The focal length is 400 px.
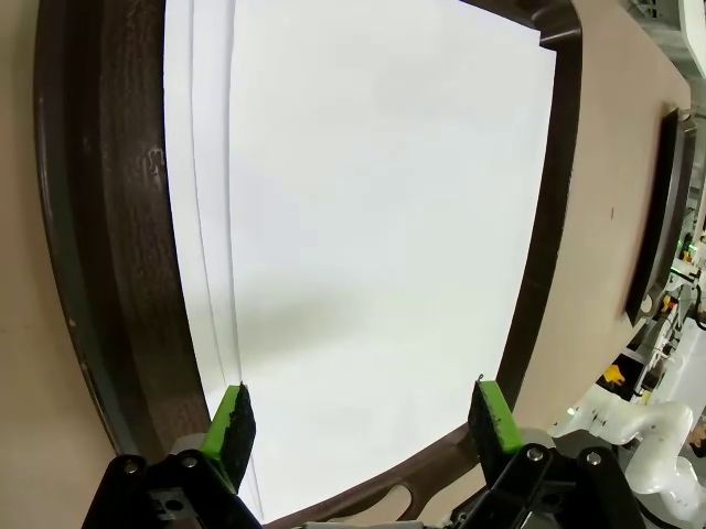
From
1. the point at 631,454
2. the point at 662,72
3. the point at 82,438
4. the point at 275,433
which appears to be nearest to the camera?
the point at 82,438

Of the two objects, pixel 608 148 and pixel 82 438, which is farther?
pixel 608 148

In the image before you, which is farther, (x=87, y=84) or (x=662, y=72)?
(x=662, y=72)

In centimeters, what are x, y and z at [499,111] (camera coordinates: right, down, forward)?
(8.8, -9.3, 21.4)

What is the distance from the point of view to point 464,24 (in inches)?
7.00

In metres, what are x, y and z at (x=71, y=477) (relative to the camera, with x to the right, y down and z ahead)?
(-0.132, 0.100, 0.135)

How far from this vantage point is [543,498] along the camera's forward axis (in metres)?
0.085

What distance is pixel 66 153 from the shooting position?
0.335 ft

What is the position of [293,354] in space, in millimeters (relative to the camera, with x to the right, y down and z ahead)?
(-28, 42, 187)

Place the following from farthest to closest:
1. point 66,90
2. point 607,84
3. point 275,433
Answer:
point 607,84
point 275,433
point 66,90

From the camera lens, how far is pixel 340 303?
0.633ft

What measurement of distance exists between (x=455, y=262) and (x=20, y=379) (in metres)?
0.233

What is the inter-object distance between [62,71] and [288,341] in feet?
0.482

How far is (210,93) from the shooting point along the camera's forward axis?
0.411 feet

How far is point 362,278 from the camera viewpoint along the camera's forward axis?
19.6cm

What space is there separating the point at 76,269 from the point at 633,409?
105.4 centimetres

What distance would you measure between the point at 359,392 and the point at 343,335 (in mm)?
45

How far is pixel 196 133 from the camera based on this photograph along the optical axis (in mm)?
128

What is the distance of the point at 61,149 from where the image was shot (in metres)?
0.100

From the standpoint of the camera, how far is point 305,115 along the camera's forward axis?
0.490 ft

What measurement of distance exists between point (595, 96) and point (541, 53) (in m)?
0.121

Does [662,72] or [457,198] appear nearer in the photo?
[457,198]

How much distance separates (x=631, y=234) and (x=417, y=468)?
0.450 metres
